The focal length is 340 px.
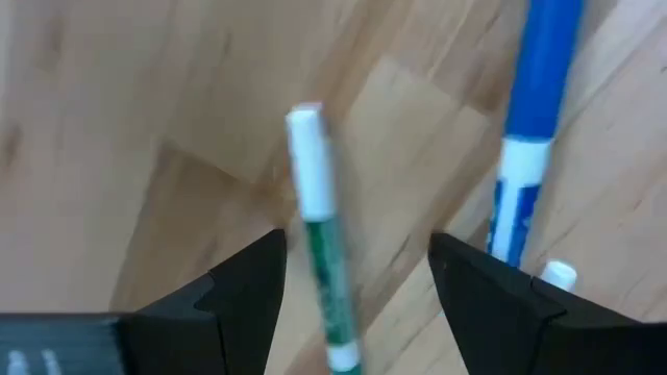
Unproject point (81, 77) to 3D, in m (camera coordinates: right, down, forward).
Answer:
(-0.065, -0.029, 0.085)

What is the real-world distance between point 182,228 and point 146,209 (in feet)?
0.039

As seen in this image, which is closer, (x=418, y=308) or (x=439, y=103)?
(x=439, y=103)

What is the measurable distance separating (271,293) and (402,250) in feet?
0.136

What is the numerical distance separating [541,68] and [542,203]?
4.0cm

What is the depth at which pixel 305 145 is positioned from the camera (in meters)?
0.085

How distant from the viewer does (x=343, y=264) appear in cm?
10.3

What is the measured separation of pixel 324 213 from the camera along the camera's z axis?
0.092 m

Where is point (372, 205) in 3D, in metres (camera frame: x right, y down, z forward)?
(0.010, 0.004, 0.097)

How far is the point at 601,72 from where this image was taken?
0.080m

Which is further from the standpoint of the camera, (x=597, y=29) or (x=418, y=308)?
(x=418, y=308)

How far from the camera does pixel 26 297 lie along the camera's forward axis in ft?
0.383

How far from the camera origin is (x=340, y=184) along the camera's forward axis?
9.5 centimetres

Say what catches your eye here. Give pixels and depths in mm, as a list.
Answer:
- blue marker (529, 135): 77 mm
- green marker (317, 240): 95 mm

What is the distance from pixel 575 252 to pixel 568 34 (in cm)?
6.5

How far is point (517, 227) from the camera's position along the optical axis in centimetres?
8.6

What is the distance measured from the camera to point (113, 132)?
0.091 metres
